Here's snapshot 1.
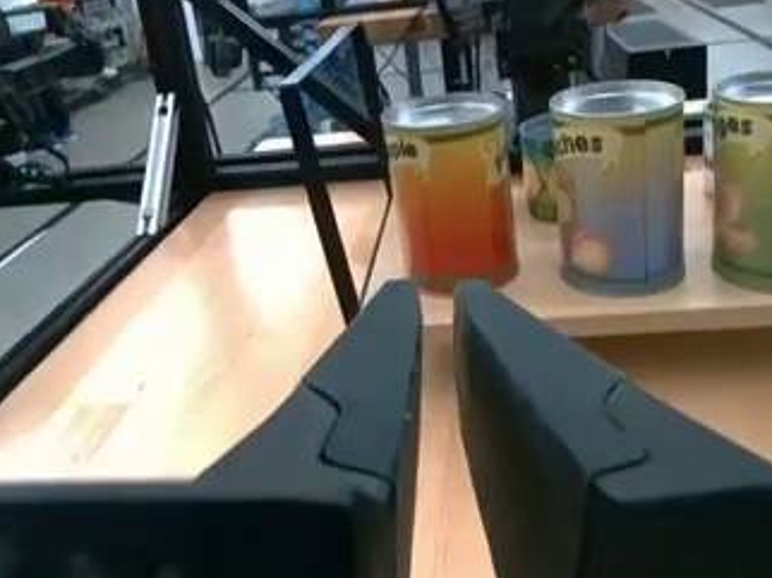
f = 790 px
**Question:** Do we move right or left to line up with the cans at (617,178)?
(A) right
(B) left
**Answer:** A

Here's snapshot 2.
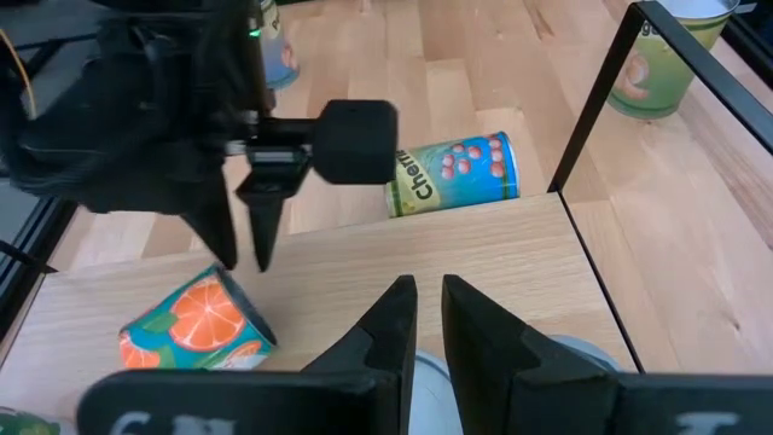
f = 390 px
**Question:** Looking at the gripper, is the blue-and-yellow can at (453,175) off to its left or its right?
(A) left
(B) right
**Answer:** B

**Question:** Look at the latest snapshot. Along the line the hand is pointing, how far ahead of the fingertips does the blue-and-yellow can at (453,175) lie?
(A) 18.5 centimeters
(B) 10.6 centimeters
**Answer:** A

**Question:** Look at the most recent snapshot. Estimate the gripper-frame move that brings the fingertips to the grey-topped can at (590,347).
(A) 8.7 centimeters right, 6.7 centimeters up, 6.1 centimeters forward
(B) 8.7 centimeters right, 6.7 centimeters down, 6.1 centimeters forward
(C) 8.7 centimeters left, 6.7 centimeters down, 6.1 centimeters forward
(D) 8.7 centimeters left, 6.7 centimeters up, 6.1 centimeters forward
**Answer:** B

